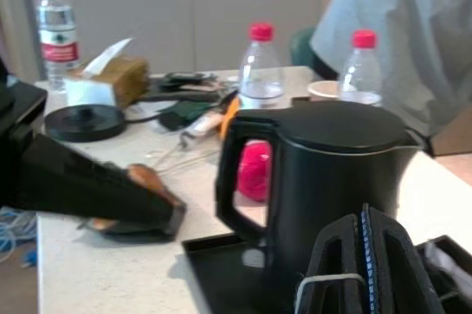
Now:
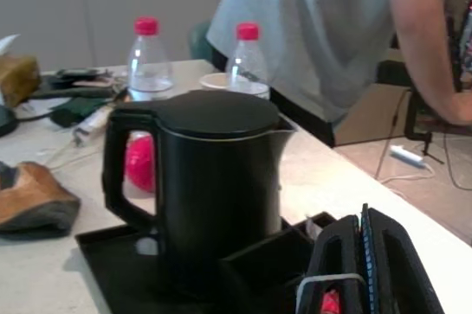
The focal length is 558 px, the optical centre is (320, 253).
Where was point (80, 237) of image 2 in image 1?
[186, 243]
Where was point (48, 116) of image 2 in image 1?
[156, 118]
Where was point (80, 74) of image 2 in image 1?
[187, 78]
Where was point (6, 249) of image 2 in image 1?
[114, 251]
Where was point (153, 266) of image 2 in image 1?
[259, 279]
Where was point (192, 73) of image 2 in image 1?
[295, 79]
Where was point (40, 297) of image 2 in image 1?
[145, 302]
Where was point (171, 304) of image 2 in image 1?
out of view
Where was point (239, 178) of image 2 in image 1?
[358, 195]
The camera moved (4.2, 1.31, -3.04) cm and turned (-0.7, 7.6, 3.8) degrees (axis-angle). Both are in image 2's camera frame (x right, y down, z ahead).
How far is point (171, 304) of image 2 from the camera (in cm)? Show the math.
Match in image 1: out of view, so can't triangulate
Estimated depth ~ 58.4 cm
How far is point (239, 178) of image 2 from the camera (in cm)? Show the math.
Match in image 1: (358, 195)
Lens distortion: small
Without the rotation = (358, 195) rotated by (0.7, -7.6, -3.8) degrees = (280, 188)
Shift in x = 280 - 239 = 41 px
Pixels from centre = 280 - 320 = -40 px
Depth = (focal length * move right - pixels from centre * move ahead) / shift = (558 * 4.2 - (-40) * (-3.04)) / 41 = (2343.6 - 121.6) / 41 = 2222 / 41 = 54.2 cm
